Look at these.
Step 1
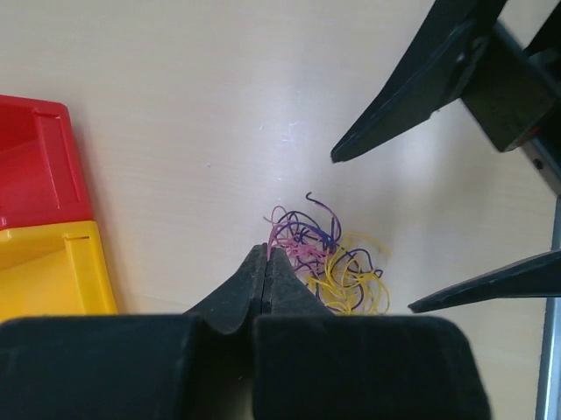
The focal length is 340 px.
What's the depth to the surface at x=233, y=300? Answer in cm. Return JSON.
{"answer_cm": 8.7}

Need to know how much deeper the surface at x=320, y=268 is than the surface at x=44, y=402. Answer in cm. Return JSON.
{"answer_cm": 29.3}

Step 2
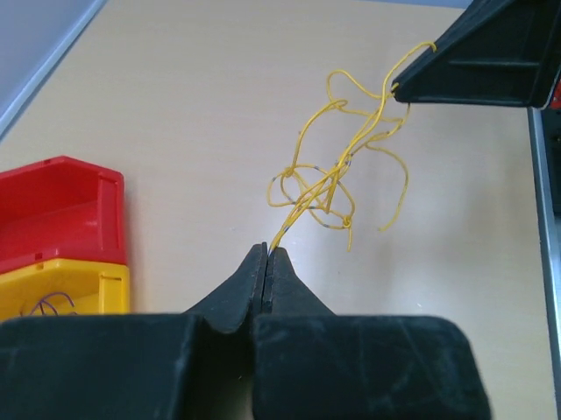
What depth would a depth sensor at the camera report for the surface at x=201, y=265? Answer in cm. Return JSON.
{"answer_cm": 37.9}

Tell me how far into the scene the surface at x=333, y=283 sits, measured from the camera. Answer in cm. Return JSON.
{"answer_cm": 36.1}

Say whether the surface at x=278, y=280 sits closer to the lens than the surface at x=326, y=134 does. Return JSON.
{"answer": true}

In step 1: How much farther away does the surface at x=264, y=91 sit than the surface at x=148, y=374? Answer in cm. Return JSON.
{"answer_cm": 31.7}

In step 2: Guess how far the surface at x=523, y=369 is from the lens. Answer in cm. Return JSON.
{"answer_cm": 31.4}

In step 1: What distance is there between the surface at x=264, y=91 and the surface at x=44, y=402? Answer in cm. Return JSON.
{"answer_cm": 34.9}

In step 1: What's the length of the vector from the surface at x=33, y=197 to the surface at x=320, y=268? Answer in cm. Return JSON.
{"answer_cm": 30.0}

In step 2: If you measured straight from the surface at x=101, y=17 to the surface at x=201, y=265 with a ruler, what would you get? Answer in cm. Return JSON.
{"answer_cm": 52.0}

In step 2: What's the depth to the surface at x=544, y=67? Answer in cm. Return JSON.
{"answer_cm": 19.7}

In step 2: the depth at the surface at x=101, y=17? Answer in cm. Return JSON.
{"answer_cm": 60.2}

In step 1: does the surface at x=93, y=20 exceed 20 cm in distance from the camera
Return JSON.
{"answer": true}

